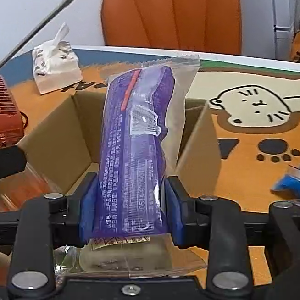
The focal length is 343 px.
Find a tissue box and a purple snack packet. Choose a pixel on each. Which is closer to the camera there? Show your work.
Tissue box: pixel (55, 64), depth ~ 62.8 cm
Purple snack packet: pixel (137, 146), depth ~ 13.8 cm
Comparison: 13.8 < 62.8
Closer: purple snack packet
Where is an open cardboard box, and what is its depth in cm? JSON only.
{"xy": [55, 136], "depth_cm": 35.1}
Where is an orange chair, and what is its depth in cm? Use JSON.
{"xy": [171, 3], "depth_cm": 116.2}
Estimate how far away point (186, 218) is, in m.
0.10
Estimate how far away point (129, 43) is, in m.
1.18
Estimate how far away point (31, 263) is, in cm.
6.2
